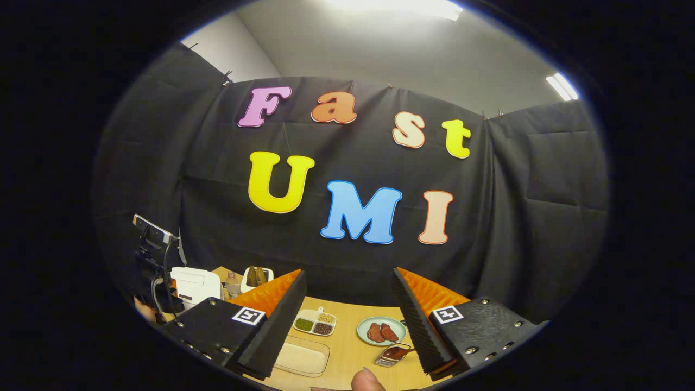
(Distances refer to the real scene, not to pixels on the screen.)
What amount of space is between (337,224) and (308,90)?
33.46 inches

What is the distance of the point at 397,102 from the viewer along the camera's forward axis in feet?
2.672

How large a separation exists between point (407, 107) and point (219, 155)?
1.106m

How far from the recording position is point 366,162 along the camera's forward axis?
0.782m

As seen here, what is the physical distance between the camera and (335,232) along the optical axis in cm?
77.1

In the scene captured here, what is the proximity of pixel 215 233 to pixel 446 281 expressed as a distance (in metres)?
1.327

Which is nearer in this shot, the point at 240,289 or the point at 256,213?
the point at 240,289

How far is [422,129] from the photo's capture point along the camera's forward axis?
0.813 metres

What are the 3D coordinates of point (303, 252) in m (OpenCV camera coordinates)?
(-0.209, 0.284, 0.769)

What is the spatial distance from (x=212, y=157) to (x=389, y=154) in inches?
38.30

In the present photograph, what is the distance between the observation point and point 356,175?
777 mm

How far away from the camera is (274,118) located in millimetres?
767

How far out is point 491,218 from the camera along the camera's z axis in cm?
67.4

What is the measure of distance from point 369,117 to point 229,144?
0.775 meters

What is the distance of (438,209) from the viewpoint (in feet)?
2.575

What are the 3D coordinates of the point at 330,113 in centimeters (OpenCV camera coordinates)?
(-8.7, -49.6, 78.0)

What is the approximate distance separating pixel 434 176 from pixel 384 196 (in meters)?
0.294

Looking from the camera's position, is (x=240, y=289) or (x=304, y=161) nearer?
(x=240, y=289)

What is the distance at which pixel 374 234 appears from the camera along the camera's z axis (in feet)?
2.553

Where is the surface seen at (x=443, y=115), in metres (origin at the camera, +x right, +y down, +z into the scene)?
(0.583, -0.579, 0.824)
